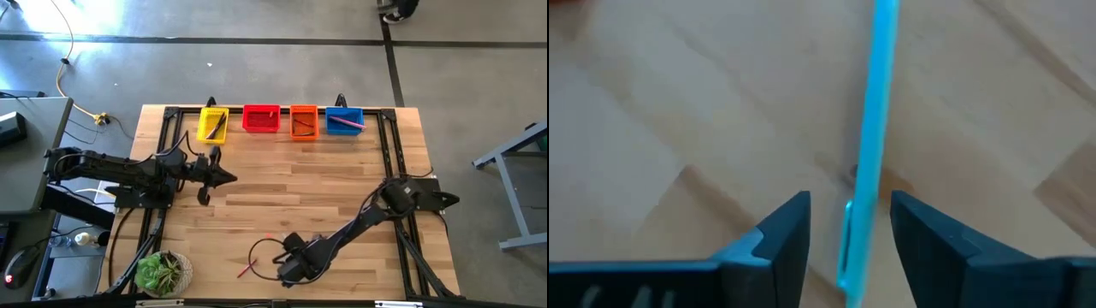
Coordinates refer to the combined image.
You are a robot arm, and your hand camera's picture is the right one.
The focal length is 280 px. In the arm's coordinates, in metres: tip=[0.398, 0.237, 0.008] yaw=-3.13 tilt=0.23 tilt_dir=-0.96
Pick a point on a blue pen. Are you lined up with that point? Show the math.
Blue pen: pixel (872, 128)
Going straight down, the gripper lands at: (854, 200)
Error right in the picture ~ 0.006 m
Error up in the picture ~ 0.029 m
Picture right, in the arm's axes = (cos(yaw), sin(yaw)) = (cos(-3.13), sin(-3.13)) = (-1.000, -0.012)
Picture up, in the arm's axes = (-sin(yaw), cos(yaw)) = (0.012, -1.000)
Move = error right * picture right + error up * picture up = 0.006 * (-1.000, -0.012) + 0.029 * (0.012, -1.000) = (-0.006, -0.029) m
Target = tip + move = (0.398, 0.237) + (-0.006, -0.029) = (0.392, 0.208) m
Distance to move = sqrt((-0.006)**2 + (-0.029)**2) = 0.030 m
Lined up (within 0.02 m)? 0.030 >= 0.02, so no
